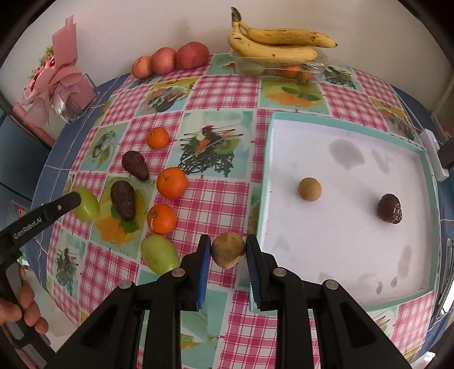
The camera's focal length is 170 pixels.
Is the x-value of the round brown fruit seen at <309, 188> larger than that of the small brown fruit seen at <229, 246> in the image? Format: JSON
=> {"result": "yes"}
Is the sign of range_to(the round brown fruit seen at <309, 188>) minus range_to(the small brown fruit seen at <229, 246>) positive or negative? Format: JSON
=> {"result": "positive"}
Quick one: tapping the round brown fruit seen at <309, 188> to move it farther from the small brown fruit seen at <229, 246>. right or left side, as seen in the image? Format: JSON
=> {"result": "left"}
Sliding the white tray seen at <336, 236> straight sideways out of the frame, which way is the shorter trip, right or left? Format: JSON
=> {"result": "right"}
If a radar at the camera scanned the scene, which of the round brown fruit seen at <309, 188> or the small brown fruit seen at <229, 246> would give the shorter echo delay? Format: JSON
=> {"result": "the small brown fruit"}
